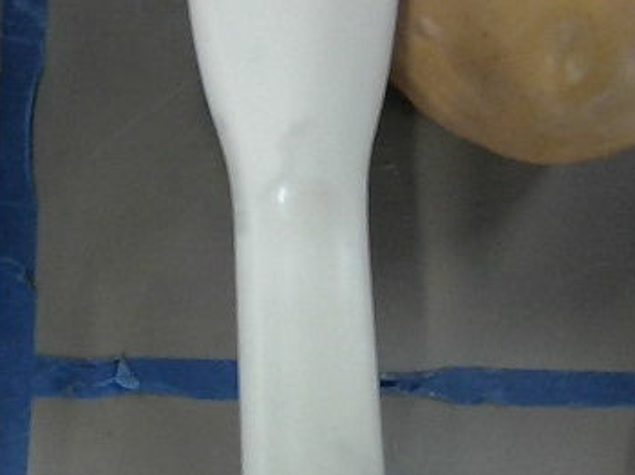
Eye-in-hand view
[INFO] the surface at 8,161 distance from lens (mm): 189
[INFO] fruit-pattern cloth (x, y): Fruit-pattern cloth not visible.
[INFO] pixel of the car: Not in the image.
